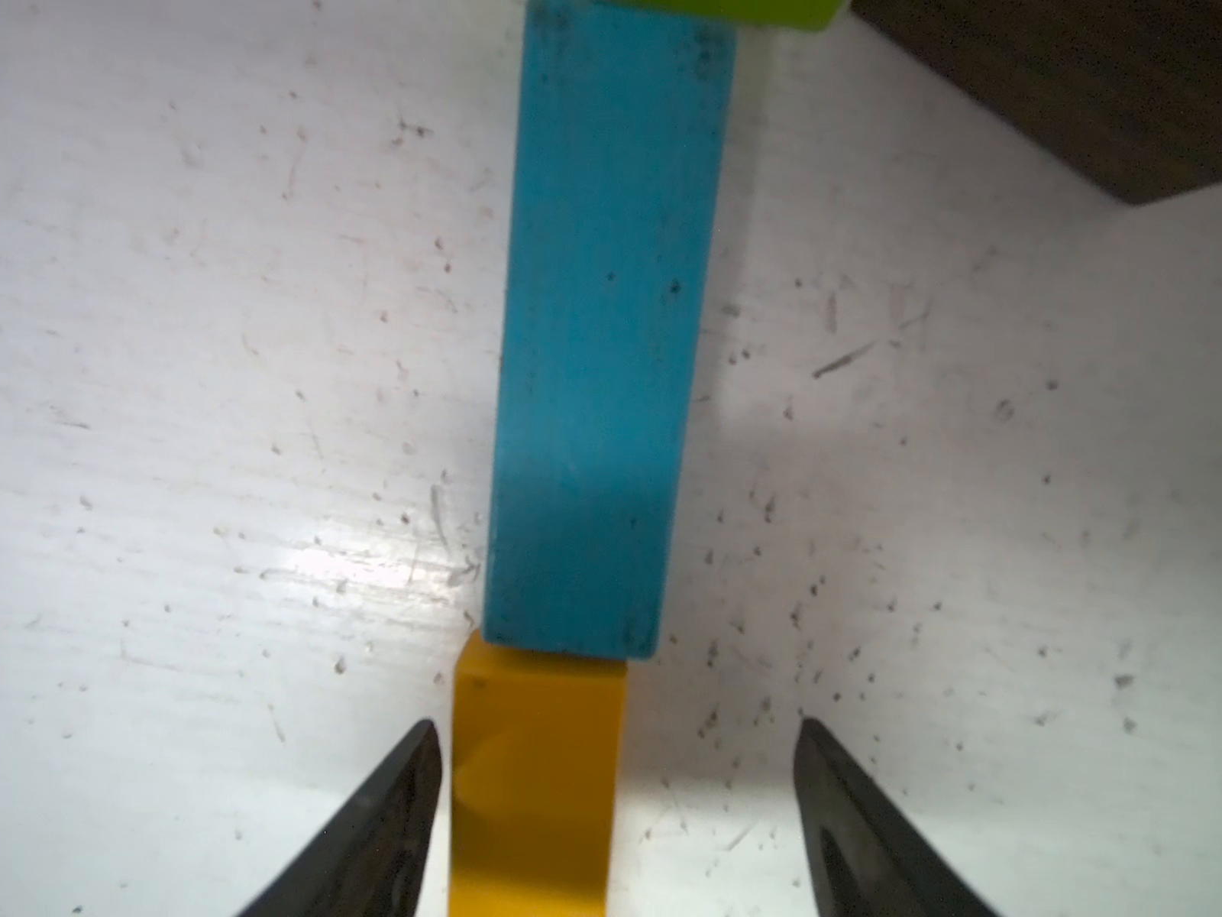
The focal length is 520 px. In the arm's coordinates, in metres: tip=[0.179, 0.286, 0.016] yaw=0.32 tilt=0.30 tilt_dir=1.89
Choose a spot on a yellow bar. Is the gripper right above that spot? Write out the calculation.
Yellow bar: pixel (537, 795)
Where the gripper would land: (623, 746)
Gap right in the image: about -0.015 m
Gap up in the image: about -0.004 m
Image right, in the arm's axes = (cos(yaw), sin(yaw)) = (cos(0.32), sin(0.32)) = (0.949, 0.315)
Image up, in the arm's axes = (-sin(yaw), cos(yaw)) = (-0.315, 0.949)
Move = gap right * image right + gap up * image up = -0.015 * (0.949, 0.315) + (-0.004) * (-0.315, 0.949) = (-0.013, -0.009) m
New position = tip + move = (0.179, 0.286) + (-0.013, -0.009) = (0.166, 0.277) m
Length of the move = sqrt((-0.013)^2 + (-0.009)^2) = 0.016 m
Lined up (within 0.02 m)? 0.016 < 0.02, so yes
